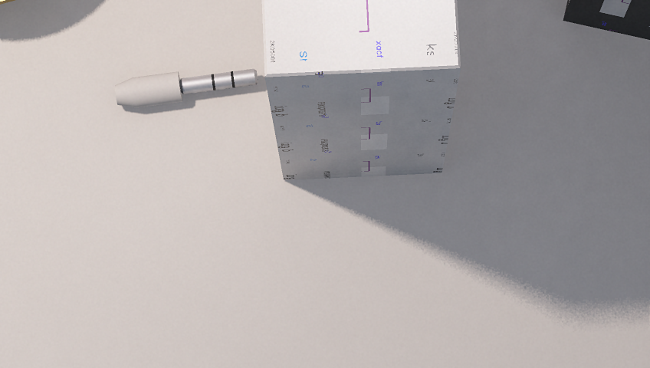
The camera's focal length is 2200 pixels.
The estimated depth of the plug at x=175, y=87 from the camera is 84.2 centimetres.
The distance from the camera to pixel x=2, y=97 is 85.4 centimetres.
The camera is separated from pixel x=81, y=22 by 85.9 centimetres.
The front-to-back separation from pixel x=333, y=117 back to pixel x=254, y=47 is 11.4 centimetres.
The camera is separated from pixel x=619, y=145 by 84.6 centimetres.
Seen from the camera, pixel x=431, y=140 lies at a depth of 78.6 centimetres.
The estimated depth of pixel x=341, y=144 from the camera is 78.6 centimetres.
